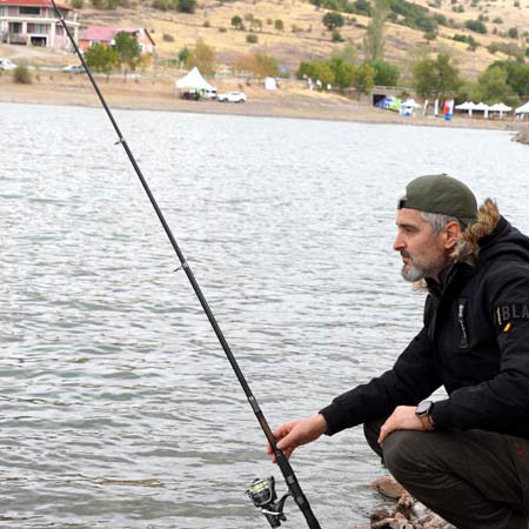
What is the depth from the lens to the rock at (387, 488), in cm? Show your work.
Edges: (378, 478), (398, 499)
Physical size across the line of sight ~ 16.9 cm
Size in the image = sqrt((398 - 378)**2 + (499 - 478)**2) = 29 px
Focal length ~ 1120 px
Depth = focal length * physical size / size in the image = 1120 * 16.9 / 29 = 652.7 cm
